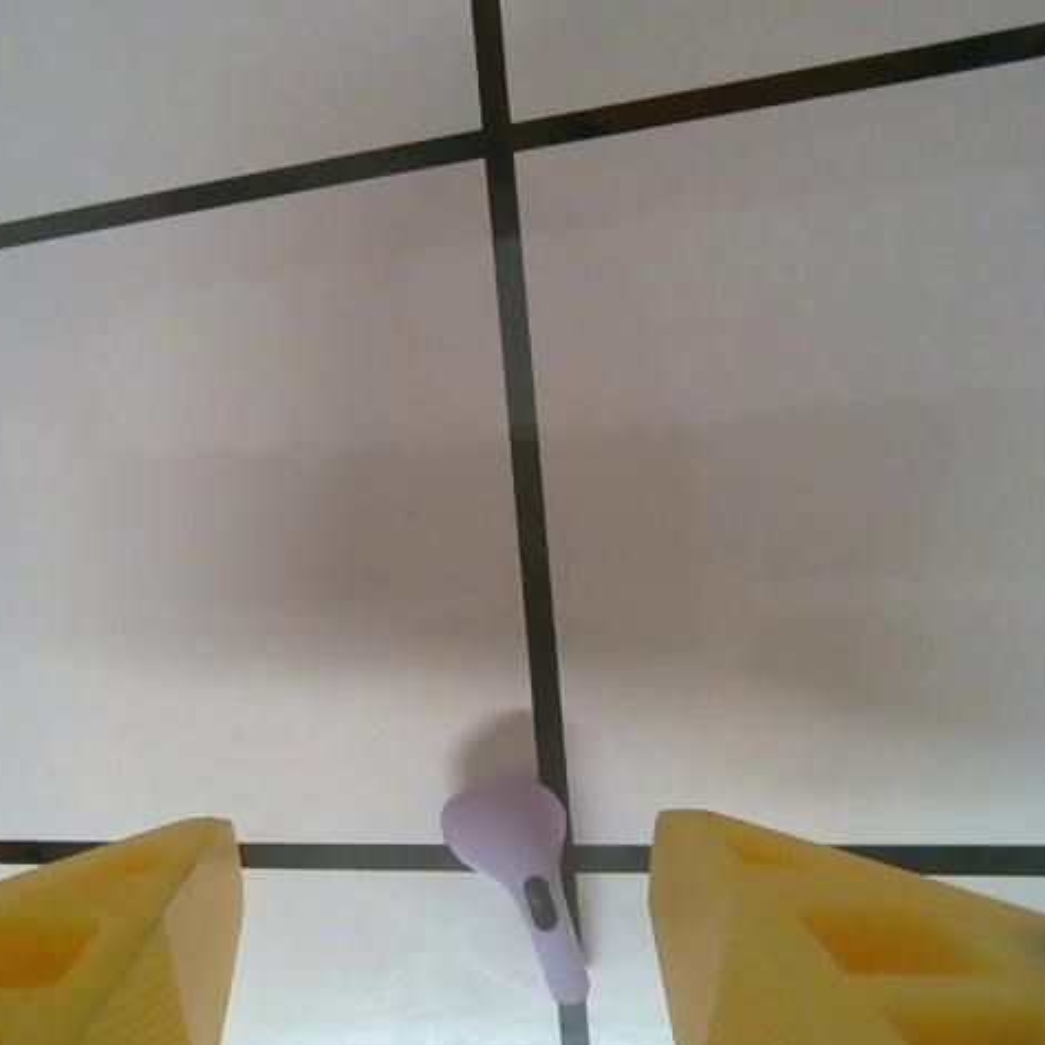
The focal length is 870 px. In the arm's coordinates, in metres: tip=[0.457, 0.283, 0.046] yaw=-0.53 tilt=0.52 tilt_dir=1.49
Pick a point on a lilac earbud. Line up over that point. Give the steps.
Lilac earbud: at (505, 827)
Where the gripper would land: (495, 781)
Error right in the image ≈ 0.002 m
Error up in the image ≈ -0.006 m
Image right, in the arm's axes = (cos(yaw), sin(yaw)) = (cos(-0.53), sin(-0.53)) = (0.863, -0.506)
Image up, in the arm's axes = (-sin(yaw), cos(yaw)) = (0.506, 0.863)
Move = error right × image right + error up × image up = 0.002 × (0.863, -0.506) + (-0.006) × (0.506, 0.863) = (-0.001, -0.006) m
Target = tip + move = (0.457, 0.283) + (-0.001, -0.006) = (0.456, 0.277) m
Length of the move = √((-0.001)² + (-0.006)²) = 0.006 m
Lined up already (within 0.02 m)? 0.006 < 0.02, so yes
